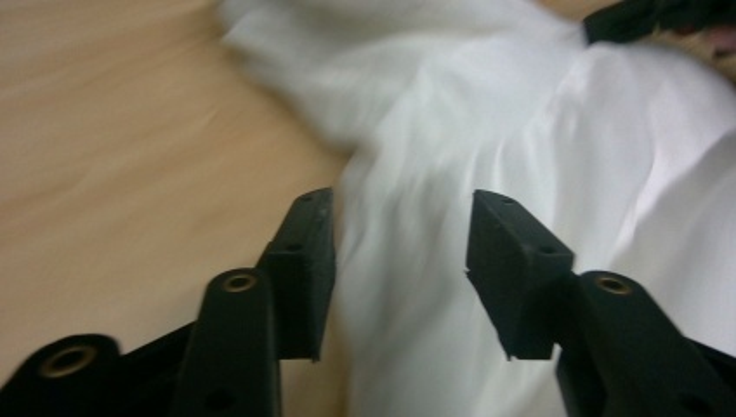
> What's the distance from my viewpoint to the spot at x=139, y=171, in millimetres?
Close to 184 millimetres.
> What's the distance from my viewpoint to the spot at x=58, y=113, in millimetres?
Close to 200 millimetres.
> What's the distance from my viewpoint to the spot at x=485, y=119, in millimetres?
Close to 194 millimetres.
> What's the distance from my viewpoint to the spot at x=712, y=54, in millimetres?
Close to 273 millimetres.
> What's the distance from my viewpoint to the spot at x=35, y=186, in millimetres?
Close to 175 millimetres.
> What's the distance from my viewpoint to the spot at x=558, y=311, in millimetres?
Close to 75 millimetres.
